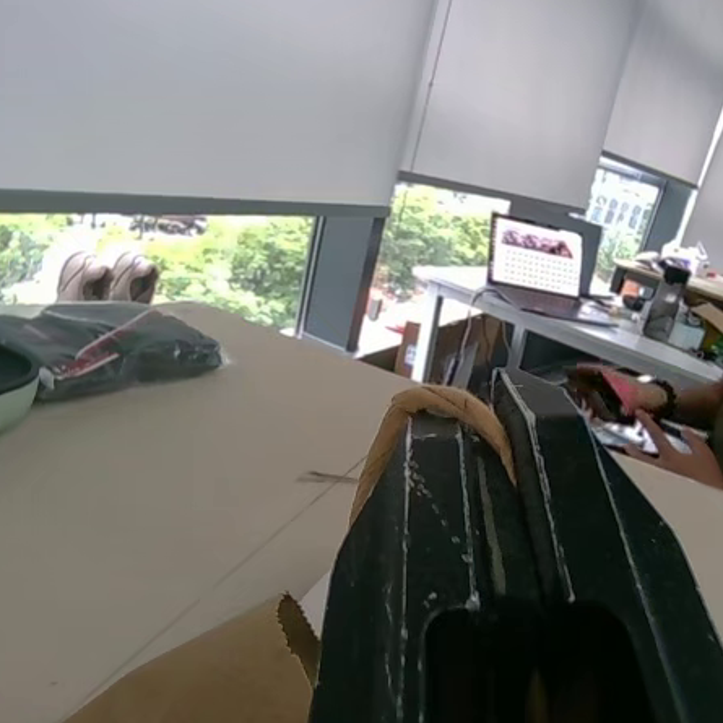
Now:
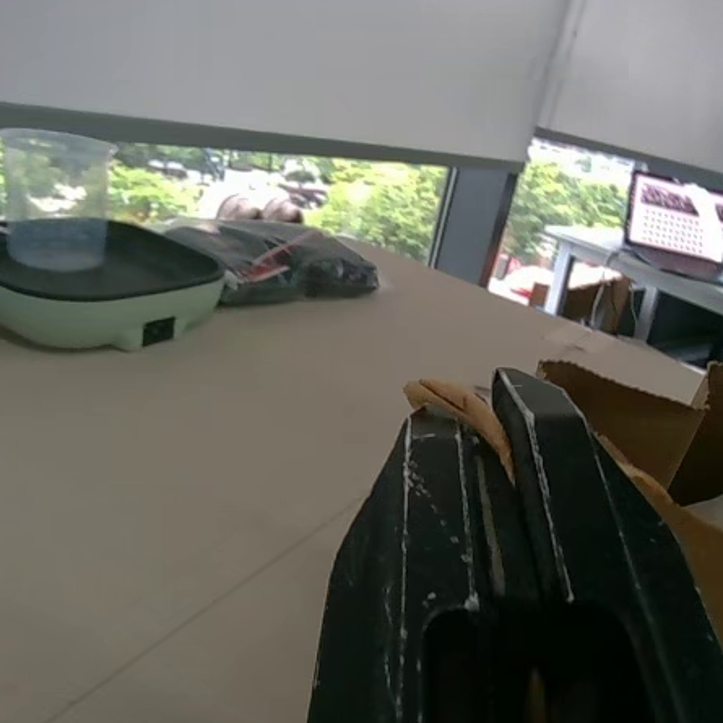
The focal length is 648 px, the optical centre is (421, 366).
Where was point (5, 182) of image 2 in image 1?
out of view
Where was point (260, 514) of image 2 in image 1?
[52, 666]
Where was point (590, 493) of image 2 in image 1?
on the gripper
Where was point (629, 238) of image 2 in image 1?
[492, 277]
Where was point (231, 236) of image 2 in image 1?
[52, 325]
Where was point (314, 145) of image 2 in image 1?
[162, 203]
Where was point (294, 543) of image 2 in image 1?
[87, 698]
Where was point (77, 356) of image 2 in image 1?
out of view
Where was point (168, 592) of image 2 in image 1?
out of view
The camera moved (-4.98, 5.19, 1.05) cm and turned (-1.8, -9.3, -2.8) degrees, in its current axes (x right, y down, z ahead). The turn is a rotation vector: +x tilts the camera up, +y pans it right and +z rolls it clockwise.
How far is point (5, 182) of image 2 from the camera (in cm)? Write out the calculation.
Match in image 1: out of view, so can't triangulate
Depth by eye ≈ 45.1 cm
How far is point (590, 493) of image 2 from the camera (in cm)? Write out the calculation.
Match in image 1: it moves with the camera, so can't triangulate
Depth by eye ≈ 6.6 cm
